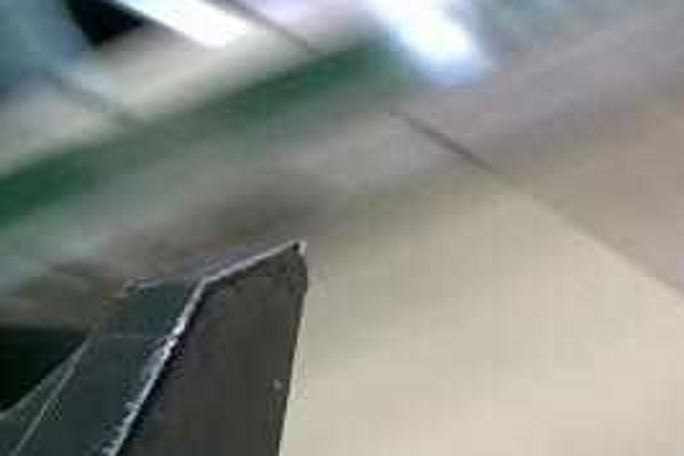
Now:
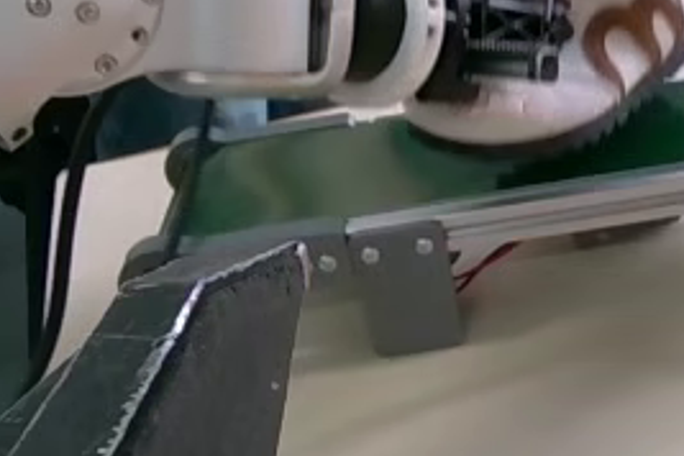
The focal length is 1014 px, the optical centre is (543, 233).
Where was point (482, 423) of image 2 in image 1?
hidden
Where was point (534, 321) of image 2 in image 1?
hidden
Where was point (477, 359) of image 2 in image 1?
hidden
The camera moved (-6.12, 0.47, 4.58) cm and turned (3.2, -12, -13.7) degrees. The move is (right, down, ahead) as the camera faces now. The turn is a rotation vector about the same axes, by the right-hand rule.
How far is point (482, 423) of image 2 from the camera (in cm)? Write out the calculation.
In image 1: hidden, so can't triangulate
Depth by eye ~ 37.1 cm
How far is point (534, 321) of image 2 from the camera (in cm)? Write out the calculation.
In image 1: hidden, so can't triangulate
Depth by eye ~ 41.9 cm
